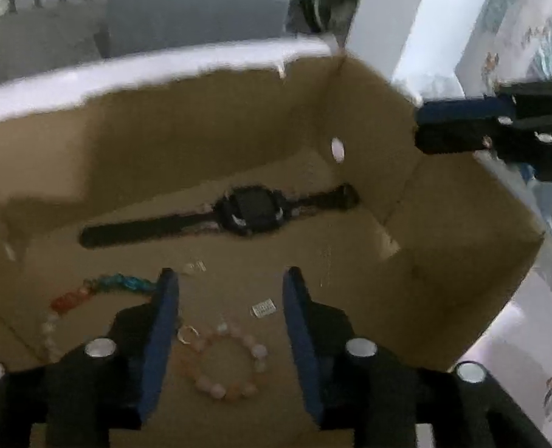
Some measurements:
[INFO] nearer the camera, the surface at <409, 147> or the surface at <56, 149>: The surface at <56, 149>
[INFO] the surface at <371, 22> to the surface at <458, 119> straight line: 130.5 centimetres
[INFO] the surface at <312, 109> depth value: 30.6 centimetres
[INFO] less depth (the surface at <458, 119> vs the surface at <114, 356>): The surface at <114, 356>
